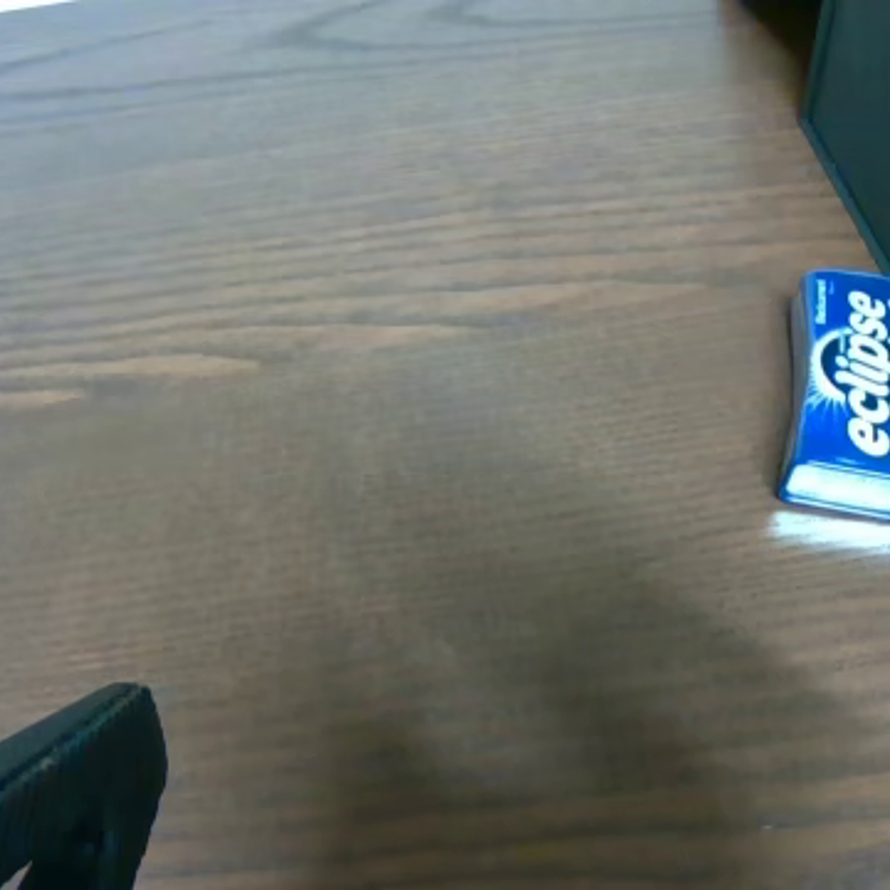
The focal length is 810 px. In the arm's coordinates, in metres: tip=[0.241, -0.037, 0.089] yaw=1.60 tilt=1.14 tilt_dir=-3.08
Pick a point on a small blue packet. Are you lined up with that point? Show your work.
Small blue packet: pixel (861, 466)
Where the gripper would land, going straight down: below the picture
Offset right in the picture ≈ 0.084 m
Offset up in the picture ≈ 0.095 m
Picture right, in the arm's axes = (cos(yaw), sin(yaw)) = (cos(1.60), sin(1.60)) = (-0.029, 1.000)
Picture up, in the arm's axes = (-sin(yaw), cos(yaw)) = (-1.000, -0.029)
Move = offset right × picture right + offset up × picture up = 0.084 × (-0.029, 1.000) + 0.095 × (-1.000, -0.029) = (-0.097, 0.081) m
Target = tip + move = (0.241, -0.037) + (-0.097, 0.081) = (0.144, 0.044) m
Length of the move = √((-0.097)² + 0.081²) = 0.126 m
Lined up (within 0.02 m)? 0.126 ≥ 0.02, so no
